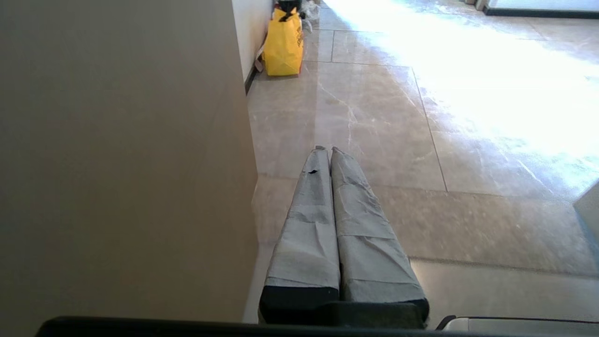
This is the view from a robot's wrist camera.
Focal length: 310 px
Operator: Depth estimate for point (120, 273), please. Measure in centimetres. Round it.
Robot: About 26 centimetres
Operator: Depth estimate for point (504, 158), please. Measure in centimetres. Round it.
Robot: About 110 centimetres
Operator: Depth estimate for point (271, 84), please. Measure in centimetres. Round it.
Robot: About 144 centimetres
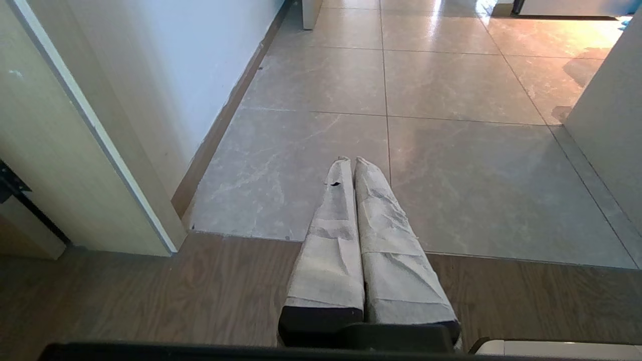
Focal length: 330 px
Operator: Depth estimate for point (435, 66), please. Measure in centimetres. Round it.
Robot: About 160 centimetres
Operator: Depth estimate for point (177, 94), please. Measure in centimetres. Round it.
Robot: About 90 centimetres
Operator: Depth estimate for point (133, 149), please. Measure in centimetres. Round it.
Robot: About 66 centimetres
